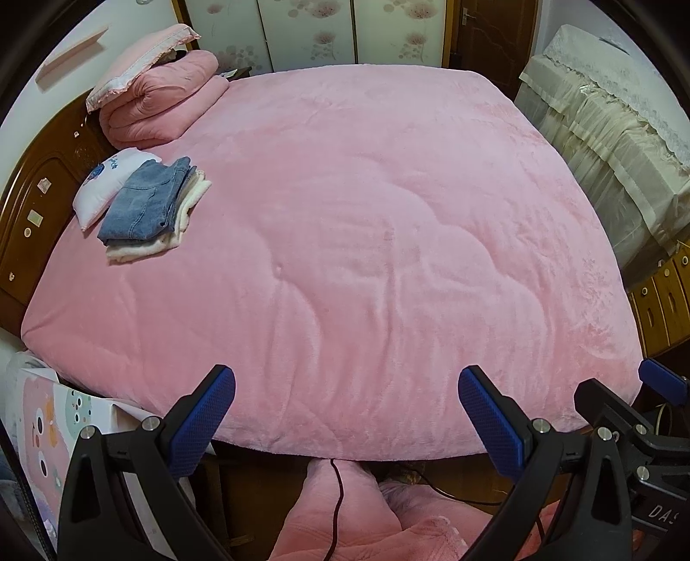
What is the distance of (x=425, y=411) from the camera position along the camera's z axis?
1.188 feet

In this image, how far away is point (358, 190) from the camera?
56.8 centimetres

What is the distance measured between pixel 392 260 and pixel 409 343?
0.514 ft

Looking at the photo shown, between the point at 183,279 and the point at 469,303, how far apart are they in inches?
22.61

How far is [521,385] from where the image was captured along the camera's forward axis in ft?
1.158

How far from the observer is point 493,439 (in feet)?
0.236

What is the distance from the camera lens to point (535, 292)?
42.0 cm

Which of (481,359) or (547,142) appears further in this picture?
(547,142)

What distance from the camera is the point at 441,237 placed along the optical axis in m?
0.493

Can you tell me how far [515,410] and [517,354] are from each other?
1.289ft

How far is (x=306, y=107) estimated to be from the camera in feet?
2.708

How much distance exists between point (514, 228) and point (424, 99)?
2.299ft

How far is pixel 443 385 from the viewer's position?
0.372 meters

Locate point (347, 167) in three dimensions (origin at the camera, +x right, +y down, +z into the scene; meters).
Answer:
(0.010, -0.315, 0.612)

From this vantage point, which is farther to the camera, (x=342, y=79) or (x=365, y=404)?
(x=342, y=79)

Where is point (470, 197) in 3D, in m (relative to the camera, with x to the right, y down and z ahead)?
(0.295, -0.221, 0.538)

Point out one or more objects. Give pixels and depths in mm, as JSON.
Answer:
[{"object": "folded jeans", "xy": [144, 205], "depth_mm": 540}]

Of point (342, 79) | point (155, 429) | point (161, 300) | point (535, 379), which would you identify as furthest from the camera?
point (342, 79)
